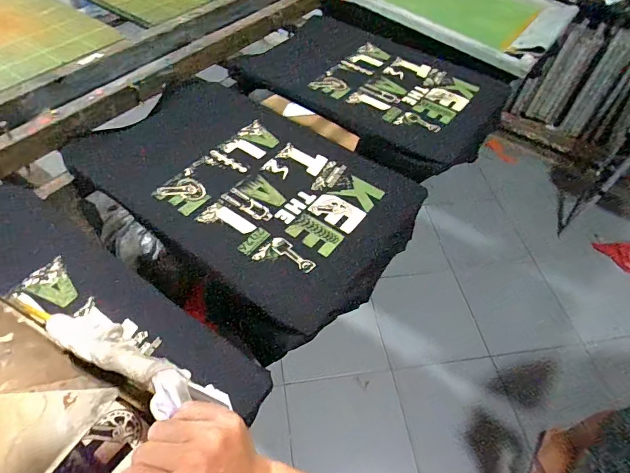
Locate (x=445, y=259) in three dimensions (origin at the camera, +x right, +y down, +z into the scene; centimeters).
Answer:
(54.2, 9.5, 169.8)

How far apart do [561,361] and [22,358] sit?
155.0 centimetres

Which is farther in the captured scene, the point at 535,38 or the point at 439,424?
the point at 439,424

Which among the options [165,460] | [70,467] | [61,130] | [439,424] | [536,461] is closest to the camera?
[165,460]

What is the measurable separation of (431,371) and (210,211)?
3.959 ft

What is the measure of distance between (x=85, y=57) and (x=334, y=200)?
709 mm

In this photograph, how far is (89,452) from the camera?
50.1 cm

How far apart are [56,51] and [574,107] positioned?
2408 millimetres

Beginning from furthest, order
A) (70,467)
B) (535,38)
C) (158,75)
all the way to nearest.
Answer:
(535,38), (158,75), (70,467)

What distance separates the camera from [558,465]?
1237 mm

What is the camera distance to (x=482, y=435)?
1409mm

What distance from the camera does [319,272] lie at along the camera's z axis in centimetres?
68.1

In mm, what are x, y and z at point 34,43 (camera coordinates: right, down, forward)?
(-753, -519, 1094)

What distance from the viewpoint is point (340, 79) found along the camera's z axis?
3.400ft

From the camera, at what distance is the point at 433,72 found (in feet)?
3.507

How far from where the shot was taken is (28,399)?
44.3 cm

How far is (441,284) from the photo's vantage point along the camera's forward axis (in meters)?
1.707

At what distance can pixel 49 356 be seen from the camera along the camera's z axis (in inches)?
19.53

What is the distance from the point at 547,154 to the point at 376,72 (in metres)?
1.577

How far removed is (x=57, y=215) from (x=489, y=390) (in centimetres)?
147.7

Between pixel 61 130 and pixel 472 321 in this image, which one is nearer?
pixel 61 130

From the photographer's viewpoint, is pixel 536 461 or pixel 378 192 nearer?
pixel 378 192

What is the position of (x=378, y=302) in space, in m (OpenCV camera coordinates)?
(0.255, 0.263, 1.626)
